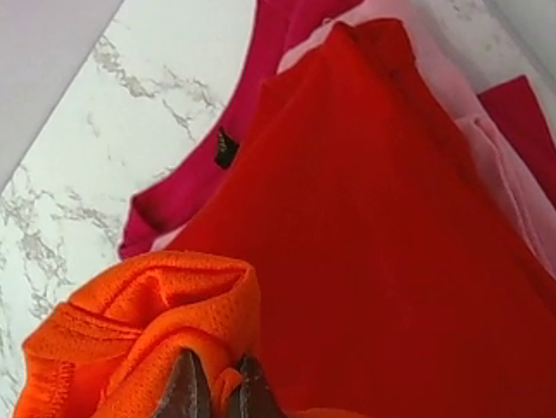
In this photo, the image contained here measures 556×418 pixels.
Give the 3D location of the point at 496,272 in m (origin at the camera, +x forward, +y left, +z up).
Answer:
(0.228, -0.072, -0.021)

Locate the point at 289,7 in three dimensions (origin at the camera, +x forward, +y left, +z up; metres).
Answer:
(0.337, -0.005, 0.096)

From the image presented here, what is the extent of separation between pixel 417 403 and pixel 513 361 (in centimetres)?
3.6

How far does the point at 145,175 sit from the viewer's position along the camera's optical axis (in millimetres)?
424

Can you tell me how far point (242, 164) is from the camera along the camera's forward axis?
0.292 meters

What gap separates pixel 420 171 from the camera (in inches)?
9.71

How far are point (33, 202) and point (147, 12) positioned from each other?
0.178 m

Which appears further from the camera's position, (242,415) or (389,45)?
(389,45)

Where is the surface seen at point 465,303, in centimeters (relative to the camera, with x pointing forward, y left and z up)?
(23.1, -6.3, -3.2)

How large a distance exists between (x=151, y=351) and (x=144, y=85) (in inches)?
12.03

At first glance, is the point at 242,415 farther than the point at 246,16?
No

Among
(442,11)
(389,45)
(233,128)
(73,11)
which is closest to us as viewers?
(389,45)

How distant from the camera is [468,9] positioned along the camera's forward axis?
295mm

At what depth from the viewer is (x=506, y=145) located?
0.841ft

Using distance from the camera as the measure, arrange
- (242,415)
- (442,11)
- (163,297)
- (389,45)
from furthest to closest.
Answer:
1. (442,11)
2. (389,45)
3. (163,297)
4. (242,415)

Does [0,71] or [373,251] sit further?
[0,71]

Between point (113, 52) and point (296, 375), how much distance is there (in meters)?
0.273

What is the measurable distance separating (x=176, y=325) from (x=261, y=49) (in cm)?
24.3

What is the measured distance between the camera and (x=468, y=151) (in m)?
0.254

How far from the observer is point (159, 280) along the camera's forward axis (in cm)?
14.6

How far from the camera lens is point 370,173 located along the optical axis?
0.847 ft

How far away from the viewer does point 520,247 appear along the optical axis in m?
0.231

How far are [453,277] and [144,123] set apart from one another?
9.81 inches
